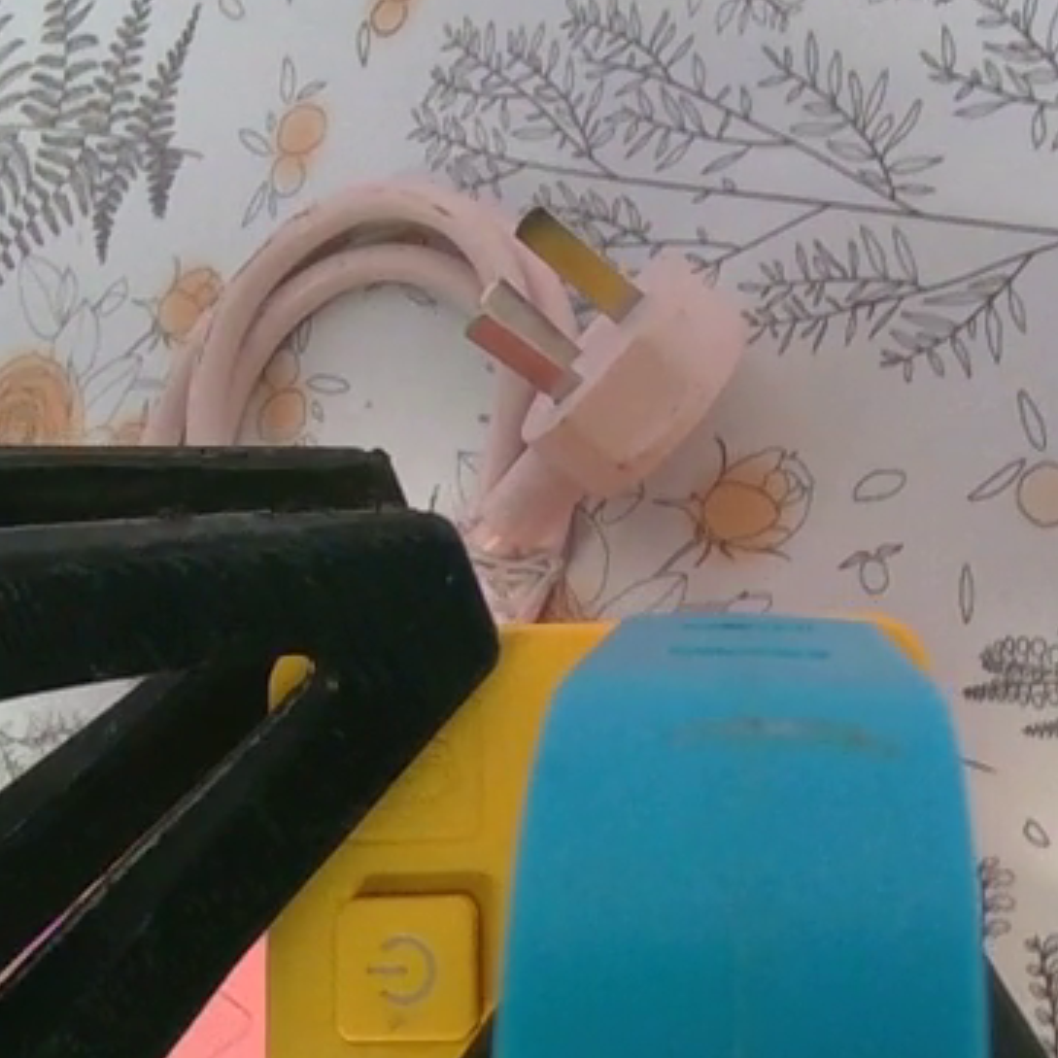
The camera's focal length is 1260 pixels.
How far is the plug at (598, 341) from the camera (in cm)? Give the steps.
Real size ≈ 3.4 cm
Opposite edges: (531, 446), (651, 259)
Apparent size = √((651 - 531)² + (446 - 259)²) = 222 px
Distance = focal length × real size / apparent size = 1260 × 3.4 / 222 = 19.3 cm
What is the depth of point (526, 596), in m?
0.22
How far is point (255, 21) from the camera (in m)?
0.27
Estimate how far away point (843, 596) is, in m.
0.20
